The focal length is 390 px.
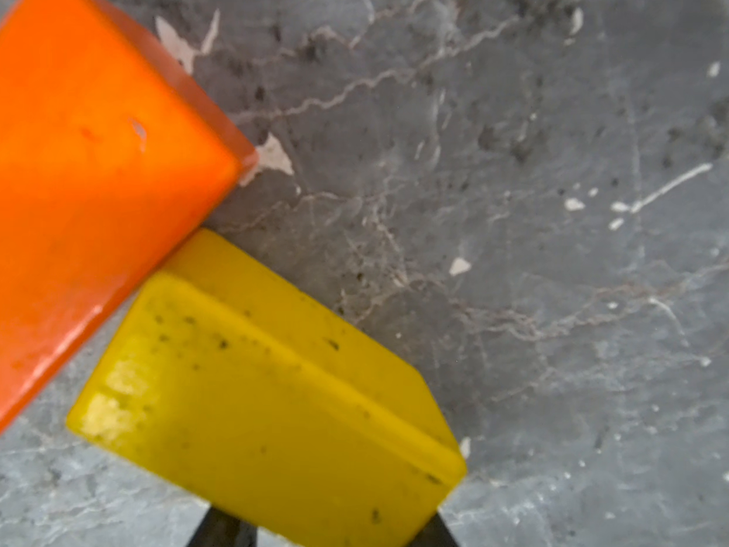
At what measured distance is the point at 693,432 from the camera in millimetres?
110

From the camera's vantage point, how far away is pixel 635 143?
85 millimetres

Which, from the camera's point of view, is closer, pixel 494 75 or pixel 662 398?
pixel 494 75

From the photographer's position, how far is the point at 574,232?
0.291ft

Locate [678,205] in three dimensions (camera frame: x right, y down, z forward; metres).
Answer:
(0.067, -0.014, 0.090)

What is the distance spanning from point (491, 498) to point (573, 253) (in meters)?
0.062

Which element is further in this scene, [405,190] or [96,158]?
[405,190]

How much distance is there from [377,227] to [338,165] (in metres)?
0.014

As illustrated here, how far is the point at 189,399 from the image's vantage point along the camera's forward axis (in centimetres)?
5.6

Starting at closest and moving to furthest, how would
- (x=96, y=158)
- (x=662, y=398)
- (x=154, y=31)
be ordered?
(x=96, y=158)
(x=154, y=31)
(x=662, y=398)

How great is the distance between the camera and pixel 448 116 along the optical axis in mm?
77

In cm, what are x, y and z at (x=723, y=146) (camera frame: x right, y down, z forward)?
(7.4, -2.5, 8.8)

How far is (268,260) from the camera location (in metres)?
0.080

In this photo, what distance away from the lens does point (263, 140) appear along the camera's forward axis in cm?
7.3

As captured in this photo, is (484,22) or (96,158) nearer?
(96,158)

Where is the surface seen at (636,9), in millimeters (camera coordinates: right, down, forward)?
(51, -46, 76)

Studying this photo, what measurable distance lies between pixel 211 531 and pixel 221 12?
0.085 m

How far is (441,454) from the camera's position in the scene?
0.068 m

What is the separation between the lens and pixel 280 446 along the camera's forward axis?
61 millimetres

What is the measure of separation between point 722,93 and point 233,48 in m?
0.097

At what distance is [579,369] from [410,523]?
0.183ft

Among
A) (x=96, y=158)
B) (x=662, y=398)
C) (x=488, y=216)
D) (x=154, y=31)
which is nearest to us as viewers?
(x=96, y=158)
